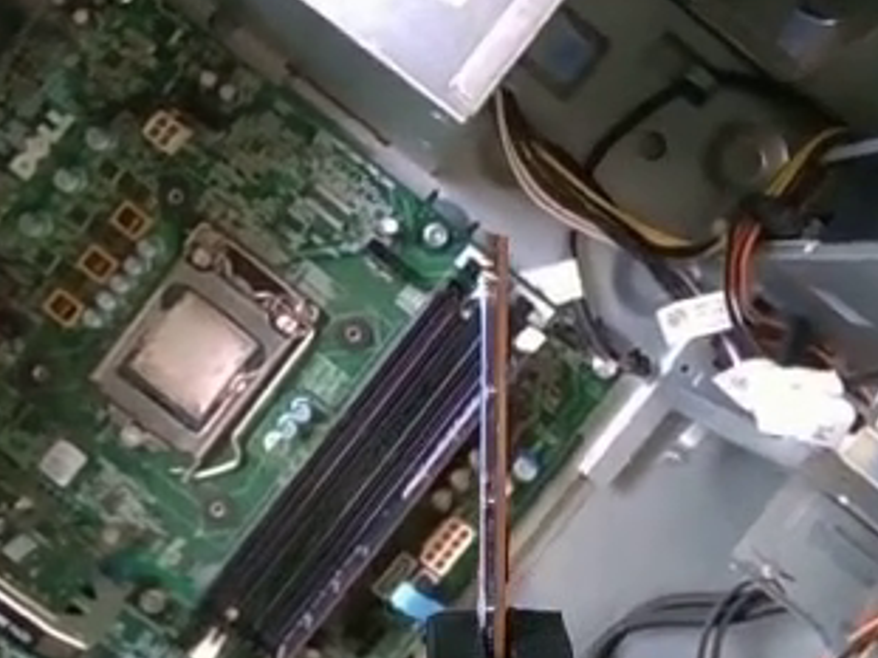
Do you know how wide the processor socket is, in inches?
Approx. 1.9 in
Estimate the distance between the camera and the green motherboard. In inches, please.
Approx. 14.7 in
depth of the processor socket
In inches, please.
Approx. 14.6 in
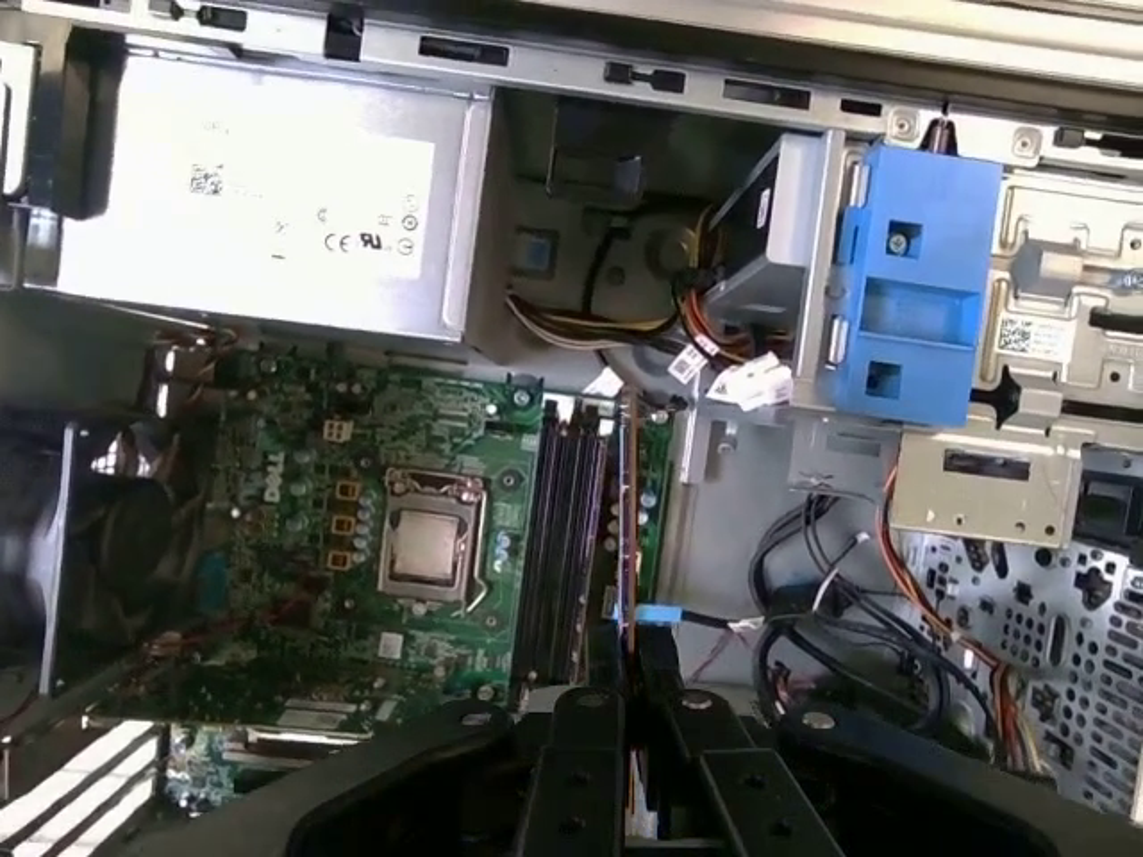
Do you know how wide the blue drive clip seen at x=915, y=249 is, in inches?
Approx. 1.7 in
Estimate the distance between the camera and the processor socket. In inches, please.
Approx. 14.3 in
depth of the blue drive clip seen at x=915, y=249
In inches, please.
Approx. 8.5 in
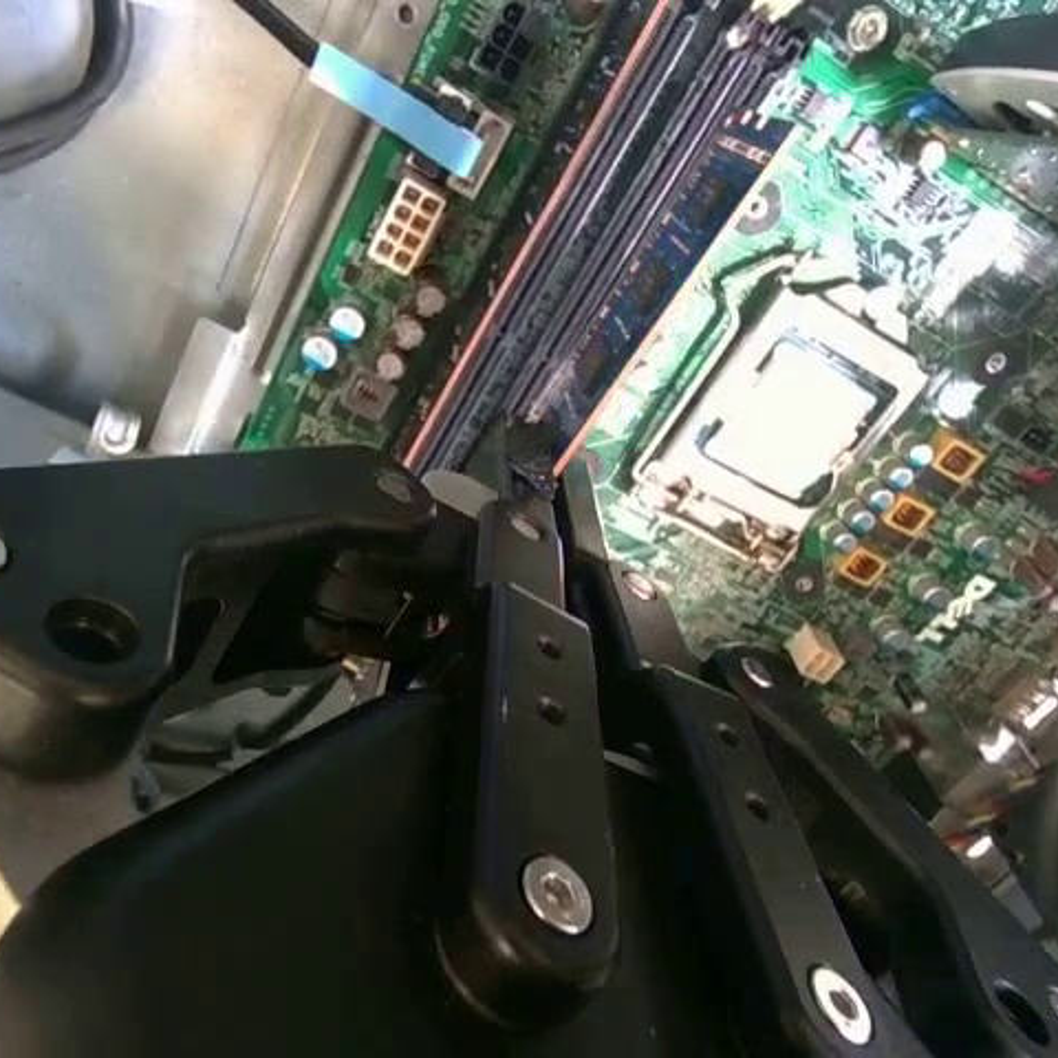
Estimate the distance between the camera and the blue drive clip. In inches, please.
Approx. 6.6 in
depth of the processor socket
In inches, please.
Approx. 8.4 in
